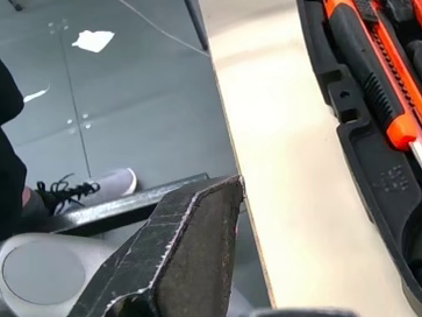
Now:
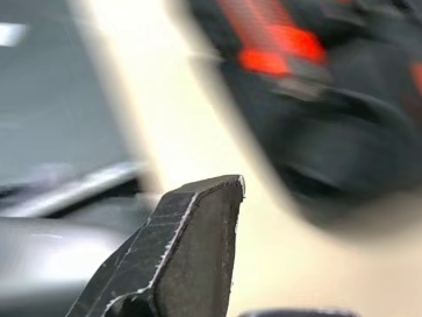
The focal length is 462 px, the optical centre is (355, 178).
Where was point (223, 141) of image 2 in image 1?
[331, 211]
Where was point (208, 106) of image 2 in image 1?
[317, 169]
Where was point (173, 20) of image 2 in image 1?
[289, 70]
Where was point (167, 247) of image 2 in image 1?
on the gripper
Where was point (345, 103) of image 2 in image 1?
out of view
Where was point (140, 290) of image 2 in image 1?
on the gripper
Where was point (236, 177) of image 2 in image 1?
on the gripper
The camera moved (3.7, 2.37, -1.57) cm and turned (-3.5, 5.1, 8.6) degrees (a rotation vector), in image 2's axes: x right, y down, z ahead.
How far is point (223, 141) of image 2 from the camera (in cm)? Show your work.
In image 1: (331, 211)
Lens distortion: small
Corrected for the turn = (331, 211) rotated by (3.5, -5.1, -8.6) degrees = (293, 189)
Shift in x = 293 - 223 = 70 px
Pixels from centre = 293 - 355 = -62 px
Depth = (focal length * move right - pixels from centre * move ahead) / shift = (462 * 3.7 - (-62) * (-1.57)) / 70 = (1709.4 - 97.34) / 70 = 1612.06 / 70 = 23.0 cm
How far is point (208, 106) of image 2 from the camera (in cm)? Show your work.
In image 1: (317, 169)
Lens distortion: small
Corrected for the turn = (317, 169) rotated by (3.5, -5.1, -8.6) degrees = (272, 150)
Shift in x = 272 - 208 = 64 px
Pixels from centre = 272 - 355 = -83 px
Depth = (focal length * move right - pixels from centre * move ahead) / shift = (462 * 3.7 - (-83) * (-1.57)) / 64 = (1709.4 - 130.31) / 64 = 1579.09 / 64 = 24.7 cm
